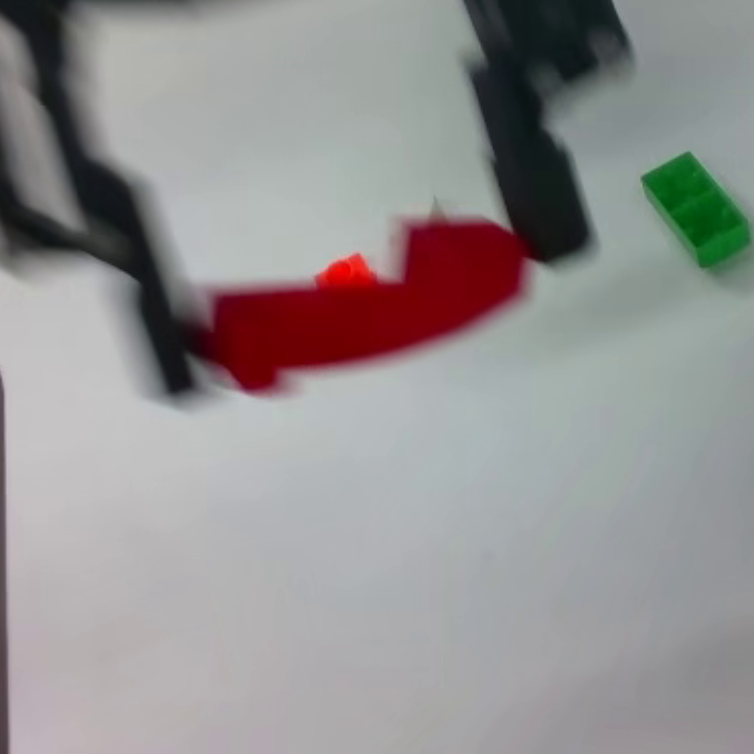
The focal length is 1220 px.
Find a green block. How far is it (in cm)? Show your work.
Pixel: (694, 205)
Endpoints: (664, 165), (733, 255)
Size in pixels = √((733 - 664)² + (255 - 165)²) = 113 px
Real size ≈ 3.2 cm
Distance = focal length × real size / size in pixels = 1220 × 3.2 / 113 = 34.5 cm
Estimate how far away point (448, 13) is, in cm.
42.1
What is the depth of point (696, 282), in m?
0.326
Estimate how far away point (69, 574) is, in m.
0.329
